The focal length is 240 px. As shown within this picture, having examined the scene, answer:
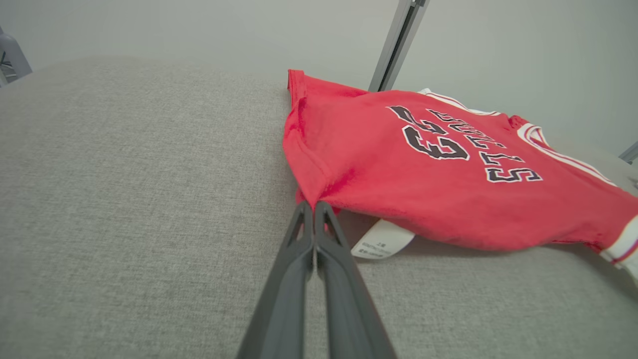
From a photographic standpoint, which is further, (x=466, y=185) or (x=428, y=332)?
(x=466, y=185)

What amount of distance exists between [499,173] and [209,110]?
0.944 ft

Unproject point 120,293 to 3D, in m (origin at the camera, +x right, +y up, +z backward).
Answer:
(-0.103, -0.054, -0.120)

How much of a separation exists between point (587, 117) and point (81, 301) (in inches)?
49.20

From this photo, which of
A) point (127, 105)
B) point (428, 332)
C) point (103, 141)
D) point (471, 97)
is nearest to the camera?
point (428, 332)

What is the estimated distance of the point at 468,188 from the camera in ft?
0.611

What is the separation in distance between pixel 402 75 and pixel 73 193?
0.736m

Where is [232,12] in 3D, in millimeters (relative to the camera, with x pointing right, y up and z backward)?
(-212, 423, -564)

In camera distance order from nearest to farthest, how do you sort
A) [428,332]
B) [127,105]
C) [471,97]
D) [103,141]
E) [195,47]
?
[428,332] → [103,141] → [127,105] → [195,47] → [471,97]

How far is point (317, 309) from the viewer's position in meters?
0.133

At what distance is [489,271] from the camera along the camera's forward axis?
176 millimetres

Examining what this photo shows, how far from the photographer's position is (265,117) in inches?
10.12

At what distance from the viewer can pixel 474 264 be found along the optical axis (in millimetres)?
177

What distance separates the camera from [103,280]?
0.122 m

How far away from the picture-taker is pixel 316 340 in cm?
12.6

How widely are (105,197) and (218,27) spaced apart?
0.601 metres

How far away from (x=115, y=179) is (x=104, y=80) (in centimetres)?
18.7

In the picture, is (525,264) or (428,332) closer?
(428,332)

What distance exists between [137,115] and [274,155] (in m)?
0.137

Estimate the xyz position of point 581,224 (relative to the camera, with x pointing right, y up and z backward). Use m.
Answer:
(0.236, -0.031, -0.207)

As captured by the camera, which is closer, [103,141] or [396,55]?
[103,141]

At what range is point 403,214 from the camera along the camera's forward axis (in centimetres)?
14.1

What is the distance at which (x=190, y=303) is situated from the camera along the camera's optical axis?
0.407 ft
